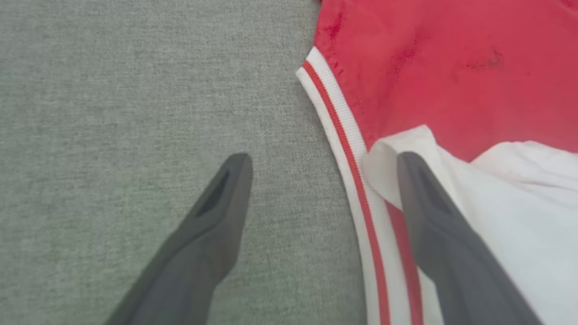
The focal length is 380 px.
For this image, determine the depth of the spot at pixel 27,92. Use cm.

approx. 16.0cm

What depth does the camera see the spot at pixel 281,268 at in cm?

approx. 13.8cm

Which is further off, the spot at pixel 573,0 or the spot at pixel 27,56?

the spot at pixel 573,0

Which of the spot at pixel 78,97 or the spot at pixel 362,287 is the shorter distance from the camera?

the spot at pixel 362,287

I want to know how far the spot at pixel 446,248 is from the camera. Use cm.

approx. 7.4cm

